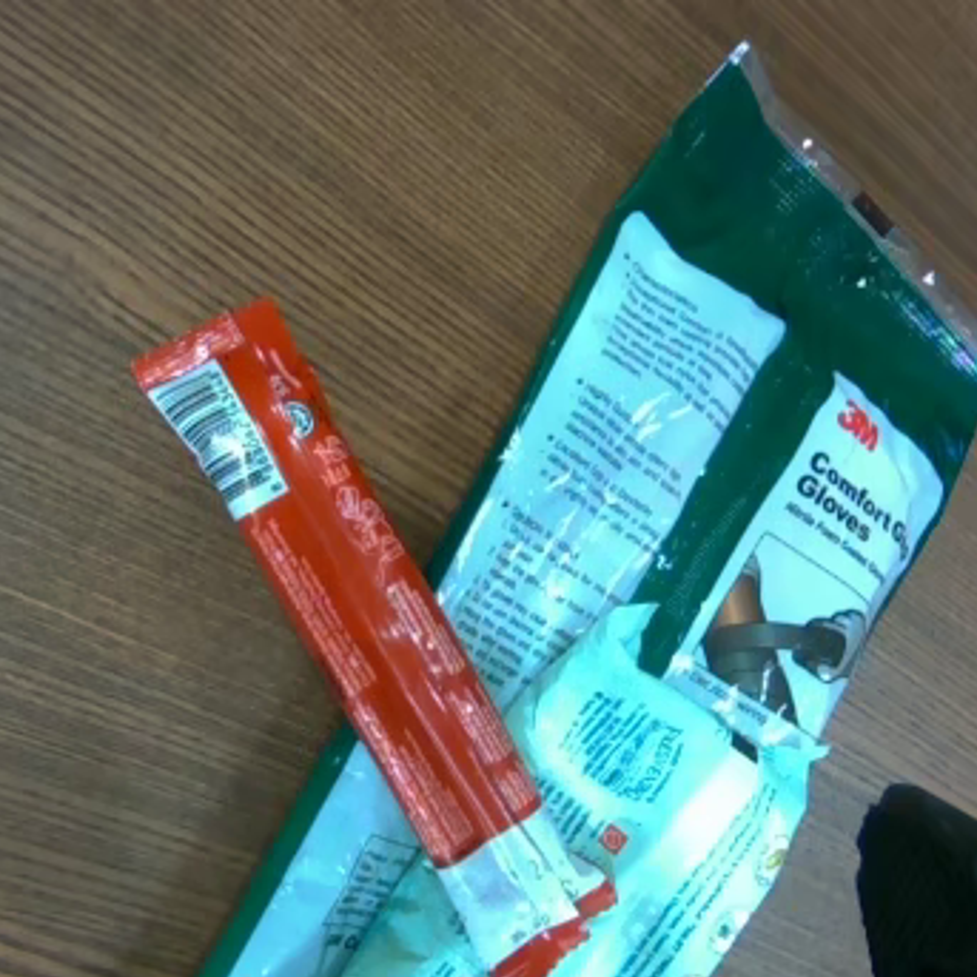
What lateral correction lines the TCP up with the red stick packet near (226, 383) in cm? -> left: 3.3
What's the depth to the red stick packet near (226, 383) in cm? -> 19.2
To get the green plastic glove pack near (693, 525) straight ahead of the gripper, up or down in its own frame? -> down
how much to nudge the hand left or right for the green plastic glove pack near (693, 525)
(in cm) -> right: 7.6
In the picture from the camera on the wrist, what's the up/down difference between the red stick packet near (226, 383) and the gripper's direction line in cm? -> up: 1.2
